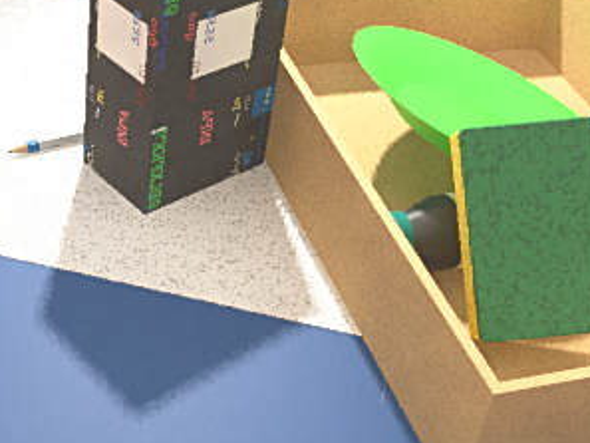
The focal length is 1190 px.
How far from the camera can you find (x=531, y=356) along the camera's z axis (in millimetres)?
648

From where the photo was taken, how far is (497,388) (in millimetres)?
523

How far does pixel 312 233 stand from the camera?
2.284 ft

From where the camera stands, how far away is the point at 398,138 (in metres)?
0.795

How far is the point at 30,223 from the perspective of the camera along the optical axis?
26.71 inches

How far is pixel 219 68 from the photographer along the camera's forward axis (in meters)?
0.672

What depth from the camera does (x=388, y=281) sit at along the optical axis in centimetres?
60.7

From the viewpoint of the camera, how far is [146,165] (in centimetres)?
67.8

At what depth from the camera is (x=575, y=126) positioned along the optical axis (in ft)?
2.059
